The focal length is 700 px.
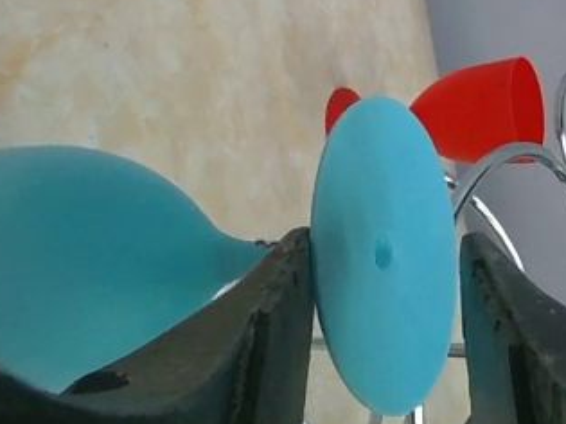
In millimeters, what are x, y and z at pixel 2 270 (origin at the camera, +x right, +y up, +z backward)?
(-73, -15, -199)

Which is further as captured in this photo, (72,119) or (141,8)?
(141,8)

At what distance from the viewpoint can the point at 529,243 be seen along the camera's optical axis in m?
0.85

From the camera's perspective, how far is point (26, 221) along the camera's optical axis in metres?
0.20

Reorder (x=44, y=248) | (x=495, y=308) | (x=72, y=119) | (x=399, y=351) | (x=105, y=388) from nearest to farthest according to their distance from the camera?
(x=105, y=388) → (x=495, y=308) → (x=399, y=351) → (x=44, y=248) → (x=72, y=119)

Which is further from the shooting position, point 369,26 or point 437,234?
point 369,26

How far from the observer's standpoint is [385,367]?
0.515 ft

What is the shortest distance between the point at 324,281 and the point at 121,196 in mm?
75

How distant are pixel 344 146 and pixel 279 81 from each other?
1.299ft

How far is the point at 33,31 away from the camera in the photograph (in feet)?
1.23

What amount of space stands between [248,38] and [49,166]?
328 mm

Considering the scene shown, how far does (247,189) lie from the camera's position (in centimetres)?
50.4

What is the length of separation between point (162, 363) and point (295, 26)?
0.51 meters

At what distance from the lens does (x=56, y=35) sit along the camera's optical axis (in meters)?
0.39

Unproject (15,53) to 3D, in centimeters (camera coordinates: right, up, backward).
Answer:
(-13.3, 8.0, -36.6)

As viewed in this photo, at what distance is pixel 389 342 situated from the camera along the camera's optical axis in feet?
0.52

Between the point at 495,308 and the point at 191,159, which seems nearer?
the point at 495,308

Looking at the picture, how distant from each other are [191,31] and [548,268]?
0.57m

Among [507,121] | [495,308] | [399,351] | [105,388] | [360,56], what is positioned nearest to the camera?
[105,388]

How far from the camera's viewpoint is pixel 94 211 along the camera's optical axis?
0.654 ft

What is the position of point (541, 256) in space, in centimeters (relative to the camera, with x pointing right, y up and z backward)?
(32.1, -5.6, -84.4)

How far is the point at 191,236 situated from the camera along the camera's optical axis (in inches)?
7.83

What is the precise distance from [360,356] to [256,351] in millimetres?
67
